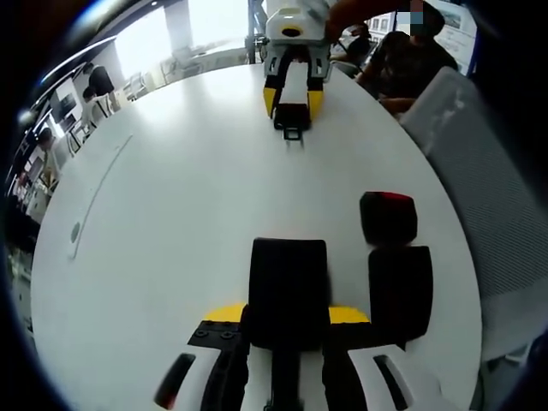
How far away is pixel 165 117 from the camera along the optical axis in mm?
281

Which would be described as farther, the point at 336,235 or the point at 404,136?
the point at 404,136

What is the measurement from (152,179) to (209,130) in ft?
0.365

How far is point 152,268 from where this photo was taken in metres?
0.133

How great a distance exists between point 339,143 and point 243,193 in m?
0.141

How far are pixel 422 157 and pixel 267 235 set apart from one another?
27.3 centimetres

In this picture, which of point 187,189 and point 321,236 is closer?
point 321,236

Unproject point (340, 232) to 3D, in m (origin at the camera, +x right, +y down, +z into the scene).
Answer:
(0.051, 0.012, 0.153)

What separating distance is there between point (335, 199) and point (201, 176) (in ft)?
0.479

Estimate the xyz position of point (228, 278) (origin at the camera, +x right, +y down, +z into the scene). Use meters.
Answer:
(-0.043, 0.047, 0.133)

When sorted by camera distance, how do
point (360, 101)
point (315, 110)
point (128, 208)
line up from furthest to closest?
point (360, 101) → point (315, 110) → point (128, 208)

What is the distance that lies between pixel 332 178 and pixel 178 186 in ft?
0.565

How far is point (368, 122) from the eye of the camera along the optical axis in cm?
25.4

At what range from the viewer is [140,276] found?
12.8cm

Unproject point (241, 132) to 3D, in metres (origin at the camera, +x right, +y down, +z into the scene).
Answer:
(-0.058, -0.121, 0.228)

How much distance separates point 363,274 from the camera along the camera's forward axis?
0.134 m

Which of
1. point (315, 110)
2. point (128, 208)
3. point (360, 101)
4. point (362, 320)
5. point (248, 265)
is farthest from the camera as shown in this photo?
point (360, 101)

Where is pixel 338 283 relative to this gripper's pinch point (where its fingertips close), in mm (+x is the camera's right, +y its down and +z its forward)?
(40, -8, 15)

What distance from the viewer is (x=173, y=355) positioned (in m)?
0.096

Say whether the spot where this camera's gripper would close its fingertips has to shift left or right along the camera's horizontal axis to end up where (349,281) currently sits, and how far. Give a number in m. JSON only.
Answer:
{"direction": "right", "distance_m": 0.050}

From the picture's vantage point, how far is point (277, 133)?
0.738 ft

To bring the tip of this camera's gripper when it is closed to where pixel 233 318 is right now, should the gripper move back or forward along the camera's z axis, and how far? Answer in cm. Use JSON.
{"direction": "back", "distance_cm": 3.2}

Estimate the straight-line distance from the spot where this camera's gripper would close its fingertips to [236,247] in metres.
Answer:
0.063

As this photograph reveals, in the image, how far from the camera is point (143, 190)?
18.0cm

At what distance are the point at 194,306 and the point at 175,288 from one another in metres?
0.024

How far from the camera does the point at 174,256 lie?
0.460 feet

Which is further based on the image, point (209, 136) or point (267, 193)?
point (209, 136)
